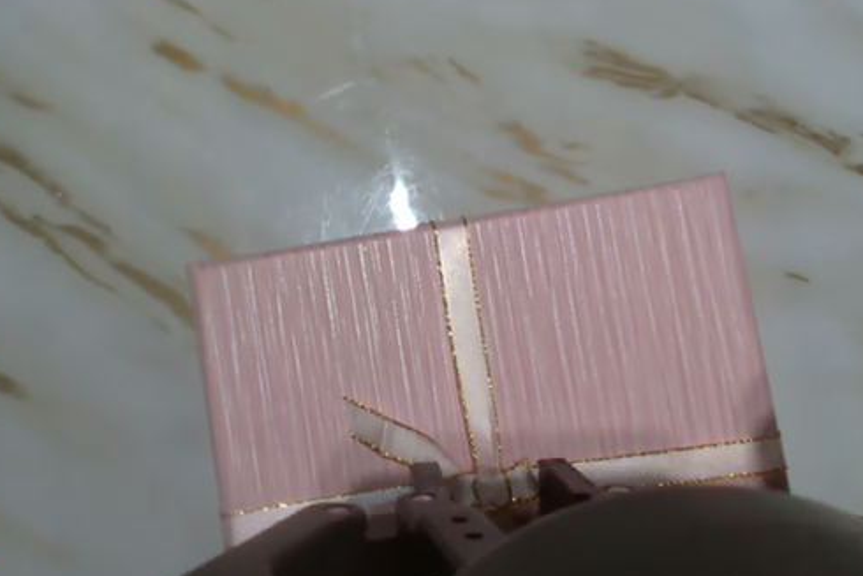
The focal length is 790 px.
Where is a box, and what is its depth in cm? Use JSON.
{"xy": [344, 347], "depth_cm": 17.4}
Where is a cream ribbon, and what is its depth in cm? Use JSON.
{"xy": [458, 314], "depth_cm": 17.3}
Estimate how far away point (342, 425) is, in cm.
17.2
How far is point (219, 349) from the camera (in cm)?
17.7
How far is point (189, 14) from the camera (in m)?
0.30
